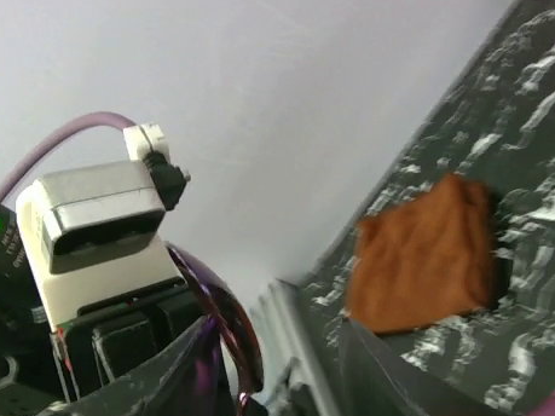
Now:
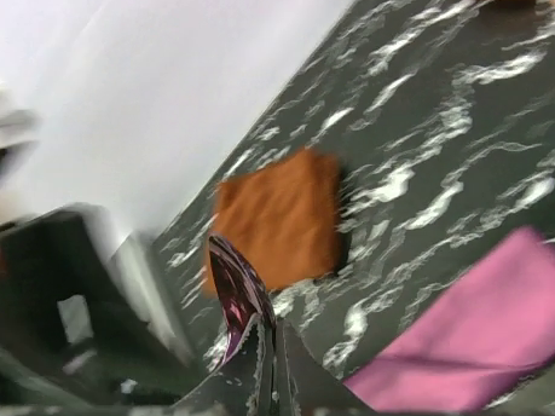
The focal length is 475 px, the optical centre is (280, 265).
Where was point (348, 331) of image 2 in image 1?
[514, 367]
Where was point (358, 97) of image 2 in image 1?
[505, 121]
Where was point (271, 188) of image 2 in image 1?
[414, 221]
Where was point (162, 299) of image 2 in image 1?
[304, 342]
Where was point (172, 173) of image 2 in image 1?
[311, 220]
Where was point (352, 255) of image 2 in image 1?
[510, 286]
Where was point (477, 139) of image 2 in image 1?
out of view
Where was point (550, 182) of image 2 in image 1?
out of view
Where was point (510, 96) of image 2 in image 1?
out of view
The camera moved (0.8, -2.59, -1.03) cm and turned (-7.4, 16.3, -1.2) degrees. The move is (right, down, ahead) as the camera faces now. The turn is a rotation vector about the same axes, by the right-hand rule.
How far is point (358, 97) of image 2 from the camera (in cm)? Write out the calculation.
In image 1: (505, 121)
Lens distortion: small
Corrected for the turn = (505, 121) rotated by (7.4, -16.3, 1.2) degrees = (365, 70)
Shift in y = 70 − 97 = -27 px
Pixels from centre = 70 − 265 = -195 px
Depth = (focal length × move down − pixels from centre × move ahead) ÷ shift = (475 × (-2.59) − (-195) × (-1.03)) ÷ (-27) = (-1230.25 − 200.85) ÷ (-27) = -1431.1 ÷ (-27) = 53.0 cm
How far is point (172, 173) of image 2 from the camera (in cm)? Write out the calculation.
In image 1: (311, 220)
Lens distortion: small
Corrected for the turn = (311, 220) rotated by (7.4, -16.3, 1.2) degrees = (175, 154)
Shift in y = 154 − 173 = -19 px
Pixels from centre = 154 − 265 = -111 px
Depth = (focal length × move down − pixels from centre × move ahead) ÷ shift = (475 × (-2.59) − (-111) × (-1.03)) ÷ (-19) = (-1230.25 − 114.33) ÷ (-19) = -1344.58 ÷ (-19) = 70.8 cm
